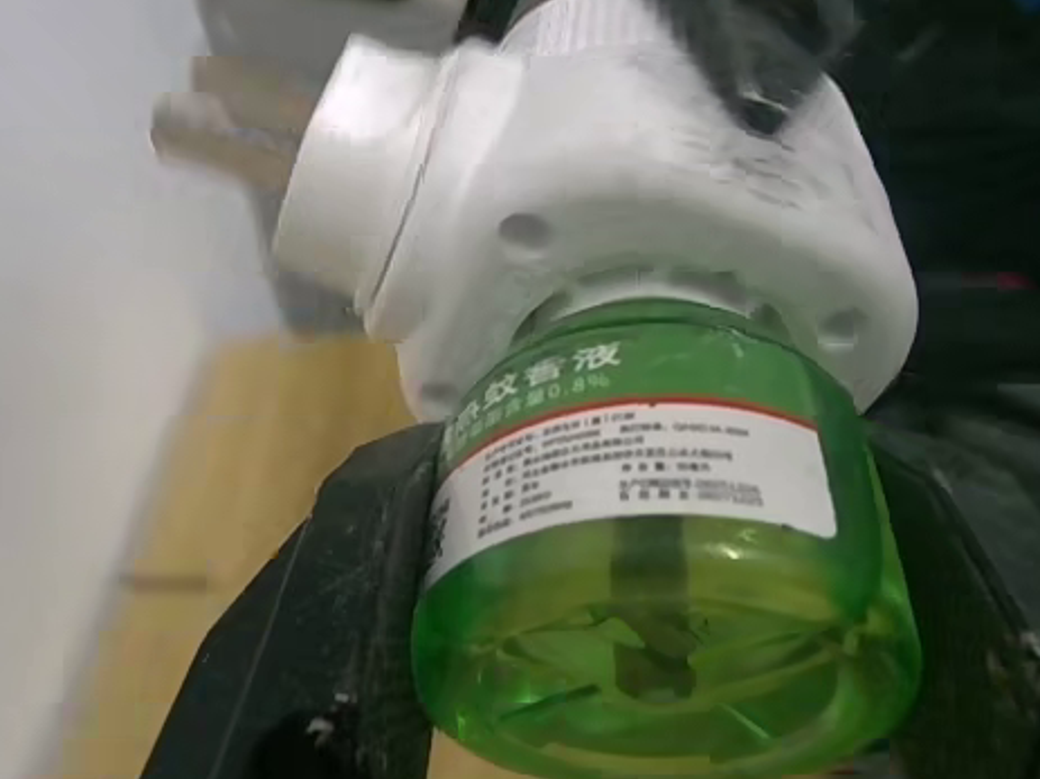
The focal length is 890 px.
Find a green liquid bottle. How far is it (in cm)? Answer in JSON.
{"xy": [663, 605], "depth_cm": 6.2}
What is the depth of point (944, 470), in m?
0.07
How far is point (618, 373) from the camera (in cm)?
7.2
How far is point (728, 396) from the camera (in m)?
0.07
